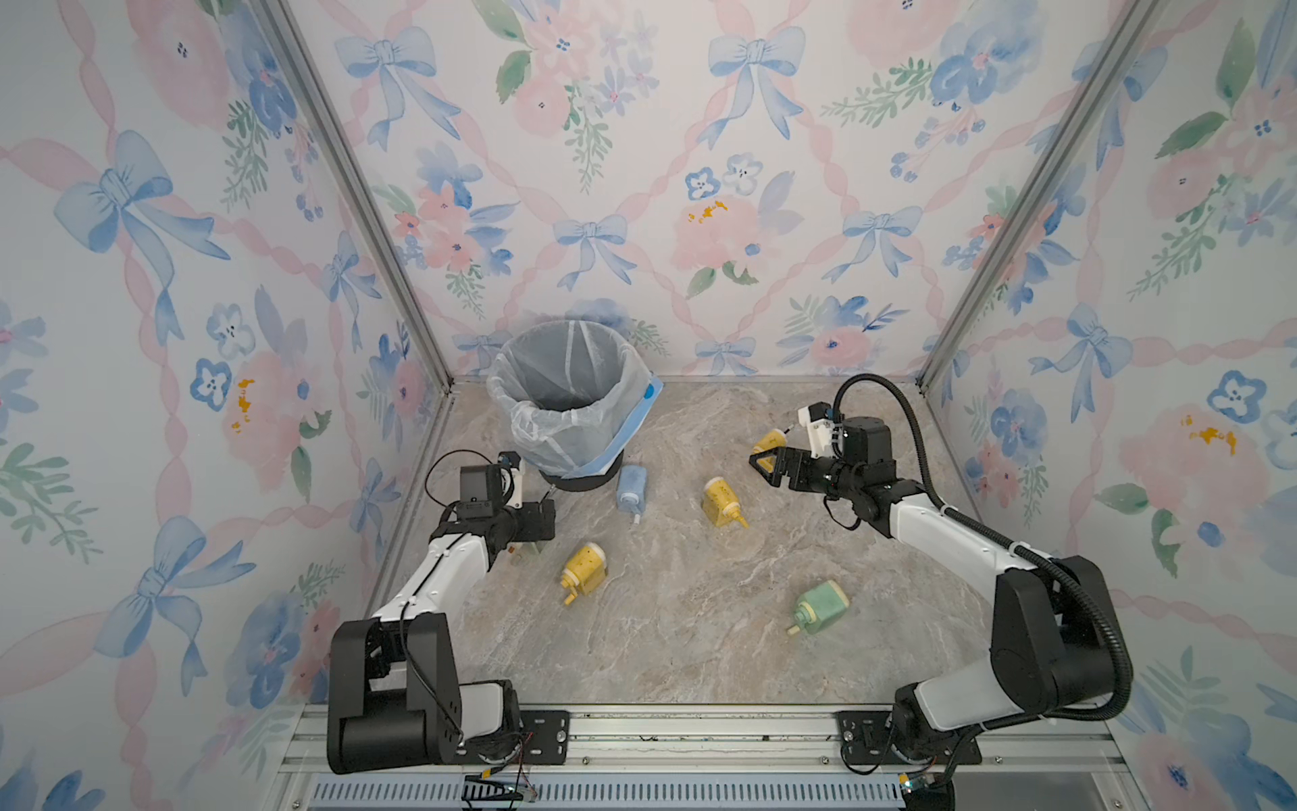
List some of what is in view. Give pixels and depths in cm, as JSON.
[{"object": "yellow pencil sharpener", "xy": [585, 572], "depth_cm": 84.8}, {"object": "yellow pencil sharpener", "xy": [720, 503], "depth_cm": 93.2}, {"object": "clear trash bag blue band", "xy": [579, 391], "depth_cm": 103.1}, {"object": "black trash bin", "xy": [571, 485], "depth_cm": 103.4}, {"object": "blue pencil sharpener", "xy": [633, 480], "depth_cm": 95.9}]
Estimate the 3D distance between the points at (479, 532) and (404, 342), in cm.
65.1
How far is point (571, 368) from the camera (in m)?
1.005
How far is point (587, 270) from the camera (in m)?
1.044
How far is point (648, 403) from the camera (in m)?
0.918
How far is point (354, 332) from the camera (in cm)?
91.2
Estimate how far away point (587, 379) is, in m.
1.007
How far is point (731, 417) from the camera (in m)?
1.162
